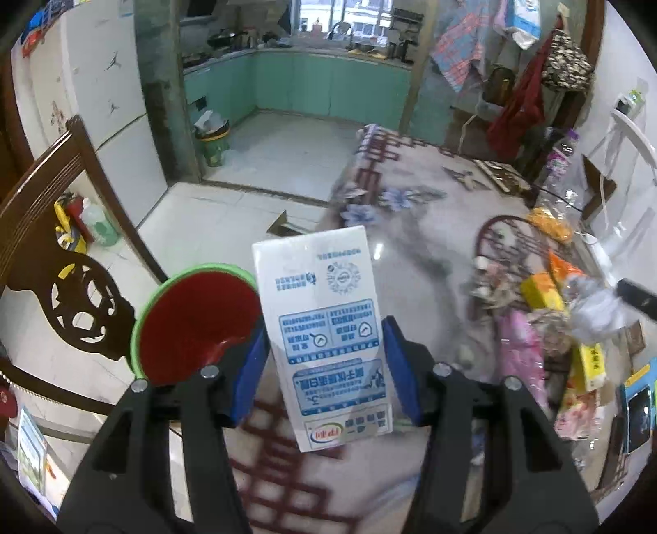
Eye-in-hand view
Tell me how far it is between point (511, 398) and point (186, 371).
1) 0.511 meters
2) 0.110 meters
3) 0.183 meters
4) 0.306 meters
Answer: 1) 0.511 meters
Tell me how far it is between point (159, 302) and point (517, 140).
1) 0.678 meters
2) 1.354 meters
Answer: 2) 1.354 meters
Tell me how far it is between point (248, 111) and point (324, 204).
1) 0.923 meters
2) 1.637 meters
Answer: 2) 1.637 meters
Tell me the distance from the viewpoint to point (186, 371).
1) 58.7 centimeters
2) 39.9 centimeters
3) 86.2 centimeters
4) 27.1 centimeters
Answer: 2) 39.9 centimeters
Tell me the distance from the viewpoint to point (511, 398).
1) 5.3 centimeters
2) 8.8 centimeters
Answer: 1) 5.3 centimeters
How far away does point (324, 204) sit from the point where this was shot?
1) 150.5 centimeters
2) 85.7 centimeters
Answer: 1) 150.5 centimeters
